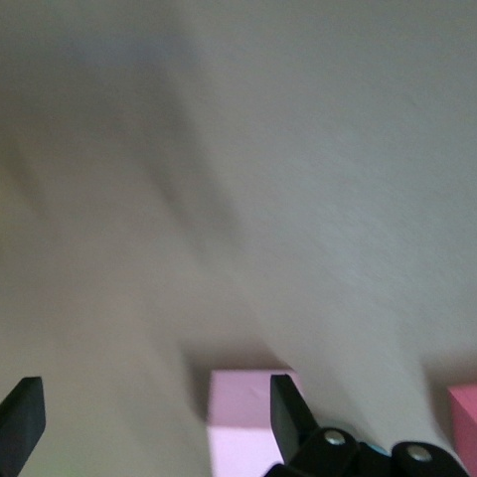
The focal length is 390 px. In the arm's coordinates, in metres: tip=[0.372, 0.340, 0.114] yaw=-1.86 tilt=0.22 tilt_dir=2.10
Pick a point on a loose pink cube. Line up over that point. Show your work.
Loose pink cube: pixel (244, 416)
Spot straight below the gripper: (190, 279)
Gap right in the picture ≈ 0.040 m
Gap up in the picture ≈ -0.076 m
Picture right, in the arm's axes = (cos(yaw), sin(yaw)) = (cos(-1.86), sin(-1.86)) = (-0.285, -0.958)
Picture up, in the arm's axes = (-sin(yaw), cos(yaw)) = (0.958, -0.285)
Move = gap right * picture right + gap up * picture up = 0.040 * (-0.285, -0.958) + (-0.076) * (0.958, -0.285) = (-0.084, -0.017) m
New position = tip + move = (0.372, 0.340) + (-0.084, -0.017) = (0.288, 0.323) m
Length of the move = sqrt((-0.084)^2 + (-0.017)^2) = 0.086 m
Lined up before moving (within 0.02 m)? 0.086 >= 0.02, so no
